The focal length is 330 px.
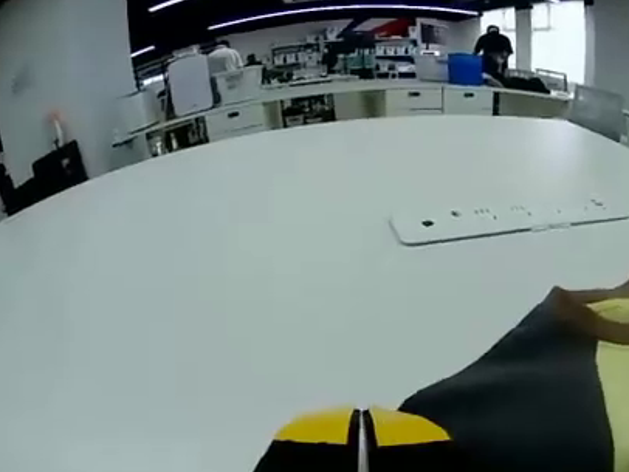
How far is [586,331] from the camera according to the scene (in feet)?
0.44

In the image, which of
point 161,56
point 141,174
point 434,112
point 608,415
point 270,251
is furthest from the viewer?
point 161,56

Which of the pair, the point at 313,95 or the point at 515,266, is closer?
the point at 515,266

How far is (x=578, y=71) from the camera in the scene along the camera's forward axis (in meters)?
3.11

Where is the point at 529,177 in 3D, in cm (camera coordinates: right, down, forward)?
(28.3, -8.8, 36.7)

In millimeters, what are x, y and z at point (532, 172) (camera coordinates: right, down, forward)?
(299, -99, 381)

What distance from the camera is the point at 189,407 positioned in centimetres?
15.2

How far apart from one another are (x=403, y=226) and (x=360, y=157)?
0.24m

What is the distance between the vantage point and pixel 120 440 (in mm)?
133

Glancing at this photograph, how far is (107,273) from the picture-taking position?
0.30 meters

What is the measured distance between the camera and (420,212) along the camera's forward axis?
30.3 centimetres

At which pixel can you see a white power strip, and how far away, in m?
(513, 217), 0.274 m

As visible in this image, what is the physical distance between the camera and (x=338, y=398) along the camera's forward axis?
0.15 meters

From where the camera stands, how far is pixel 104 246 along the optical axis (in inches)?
14.36

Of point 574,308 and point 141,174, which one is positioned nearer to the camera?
point 574,308

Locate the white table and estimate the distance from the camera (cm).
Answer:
[157, 263], 29.7 cm

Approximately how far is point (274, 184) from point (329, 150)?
0.16 meters

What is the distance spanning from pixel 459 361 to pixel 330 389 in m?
0.07

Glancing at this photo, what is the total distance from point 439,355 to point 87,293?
32.3cm
